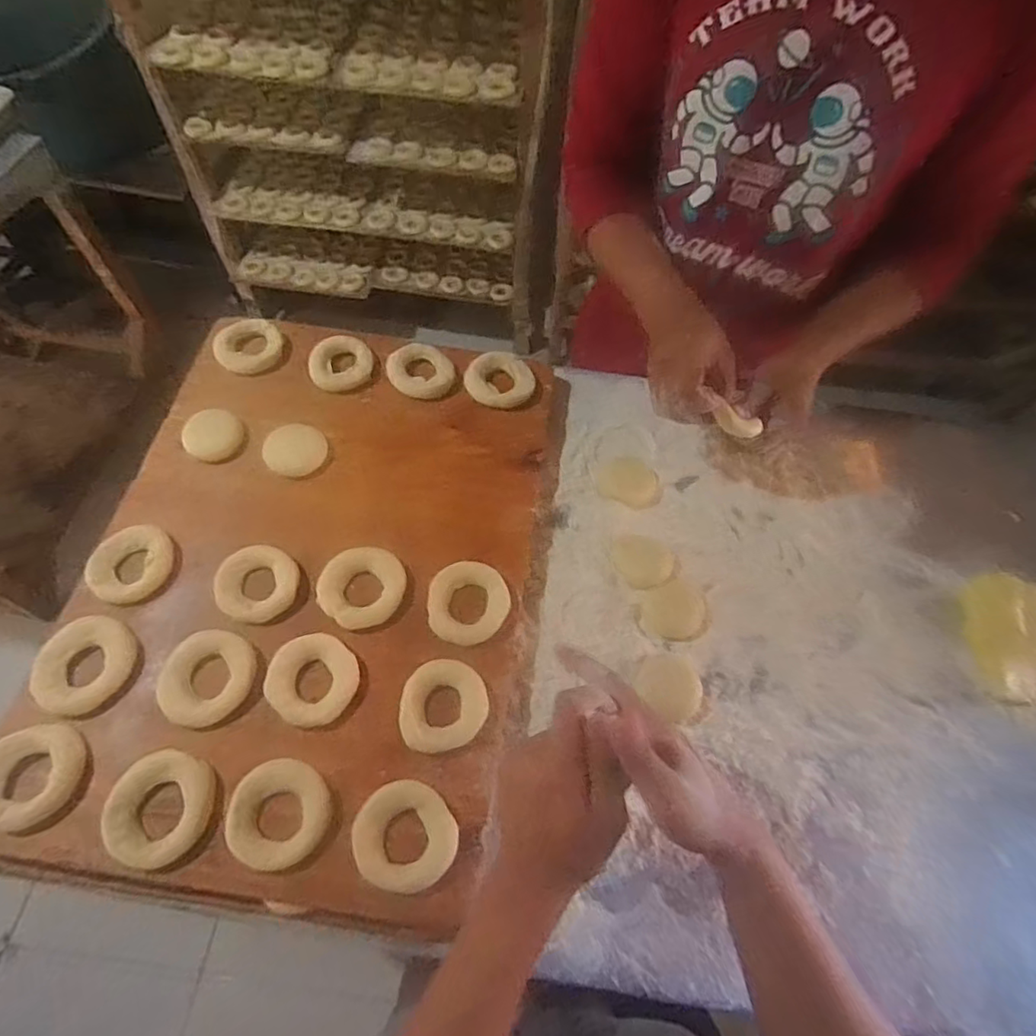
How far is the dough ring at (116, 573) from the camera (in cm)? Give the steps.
Edges: (85, 564), (177, 564)
True size ~ 9.0 cm
Size in pixels = 177 - 85 = 92 px
Focal length ~ 590 px
Depth = focal length * true size / size in pixels = 590 * 9.0 / 92 = 57.7 cm
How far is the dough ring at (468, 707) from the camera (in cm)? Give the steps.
Edges: (442, 659), (442, 753)
True size ~ 8.4 cm
Size in pixels = 753 - 659 = 94 px
Depth = focal length * true size / size in pixels = 590 * 8.4 / 94 = 52.7 cm
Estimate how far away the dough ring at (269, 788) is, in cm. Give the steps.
Edges: (278, 758), (278, 872)
True size ~ 9.3 cm
Size in pixels = 872 - 758 = 114 px
Depth = focal length * true size / size in pixels = 590 * 9.3 / 114 = 48.1 cm
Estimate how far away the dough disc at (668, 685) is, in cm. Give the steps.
Edges: (670, 652), (670, 723)
True size ~ 6.9 cm
Size in pixels = 723 - 652 = 71 px
Depth = focal length * true size / size in pixels = 590 * 6.9 / 71 = 57.3 cm
